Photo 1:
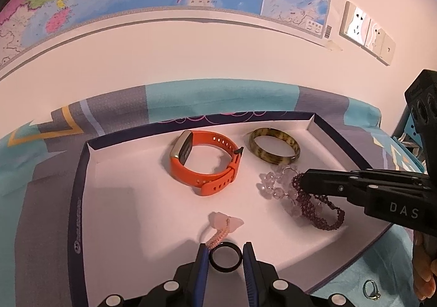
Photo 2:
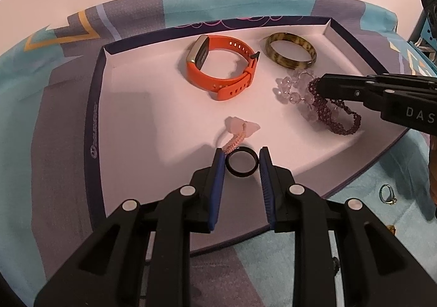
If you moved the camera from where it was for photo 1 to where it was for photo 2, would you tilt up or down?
down
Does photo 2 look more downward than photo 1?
yes
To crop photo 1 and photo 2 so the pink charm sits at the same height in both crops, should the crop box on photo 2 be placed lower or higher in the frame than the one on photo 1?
higher
